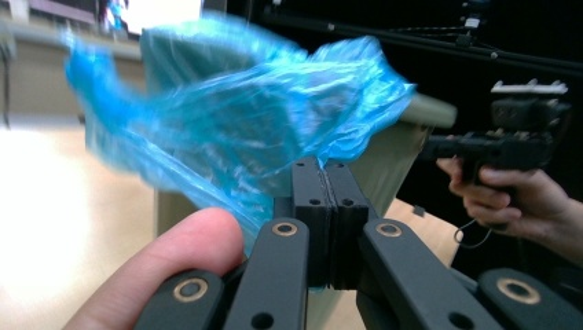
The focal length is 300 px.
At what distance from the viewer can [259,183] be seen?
16.1 centimetres

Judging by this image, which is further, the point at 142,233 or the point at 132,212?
the point at 132,212

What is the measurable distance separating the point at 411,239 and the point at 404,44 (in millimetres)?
1318

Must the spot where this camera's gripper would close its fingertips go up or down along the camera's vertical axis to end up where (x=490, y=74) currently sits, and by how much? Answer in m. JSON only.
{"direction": "up", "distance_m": 0.339}

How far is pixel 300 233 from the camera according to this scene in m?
0.070

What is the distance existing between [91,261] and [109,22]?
2106 mm

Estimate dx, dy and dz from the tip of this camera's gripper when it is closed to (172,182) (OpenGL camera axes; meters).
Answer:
(-0.069, -0.001, -0.036)

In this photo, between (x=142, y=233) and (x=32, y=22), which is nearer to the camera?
(x=142, y=233)

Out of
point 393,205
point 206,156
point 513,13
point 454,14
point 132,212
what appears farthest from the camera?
point 454,14

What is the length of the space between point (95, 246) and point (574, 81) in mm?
1331

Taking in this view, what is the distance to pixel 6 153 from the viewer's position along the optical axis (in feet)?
1.267

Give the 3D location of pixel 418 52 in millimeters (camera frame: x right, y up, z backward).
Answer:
(522, 460, -1216)

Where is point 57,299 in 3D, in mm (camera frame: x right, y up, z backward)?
(-171, -98, -215)

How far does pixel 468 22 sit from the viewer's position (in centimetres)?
112.5

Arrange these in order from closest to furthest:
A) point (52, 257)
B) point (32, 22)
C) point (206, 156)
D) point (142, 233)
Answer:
point (206, 156)
point (52, 257)
point (142, 233)
point (32, 22)

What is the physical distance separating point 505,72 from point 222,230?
4.294 ft

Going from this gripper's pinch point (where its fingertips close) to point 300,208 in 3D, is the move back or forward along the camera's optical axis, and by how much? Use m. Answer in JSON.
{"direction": "back", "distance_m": 0.034}

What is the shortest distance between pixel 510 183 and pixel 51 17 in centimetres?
203.5

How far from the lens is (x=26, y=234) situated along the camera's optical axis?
0.266 metres

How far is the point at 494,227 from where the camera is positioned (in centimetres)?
35.9

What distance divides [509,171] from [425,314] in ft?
1.182

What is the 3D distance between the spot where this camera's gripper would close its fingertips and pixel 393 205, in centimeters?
51.3

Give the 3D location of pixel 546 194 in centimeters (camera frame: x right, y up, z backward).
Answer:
(28.7, -3.3, -33.3)

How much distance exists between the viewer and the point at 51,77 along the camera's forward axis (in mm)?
1360

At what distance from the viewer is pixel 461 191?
0.369 m

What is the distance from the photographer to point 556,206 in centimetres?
33.6

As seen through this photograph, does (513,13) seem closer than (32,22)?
Yes
